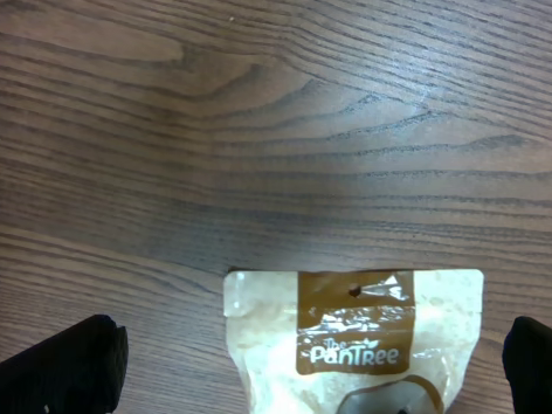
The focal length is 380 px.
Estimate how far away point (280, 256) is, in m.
0.223
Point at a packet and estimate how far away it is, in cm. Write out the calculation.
Location: (351, 342)
Edge pixels: (227, 342), (476, 342)
Span in pixels = 476 - 227 = 249 px
Actual span ≈ 15.3 cm
Depth = focal length × actual span / span in pixels = 380 × 15.3 / 249 = 23.3 cm
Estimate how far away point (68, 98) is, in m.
0.197
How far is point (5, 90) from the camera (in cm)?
19.5
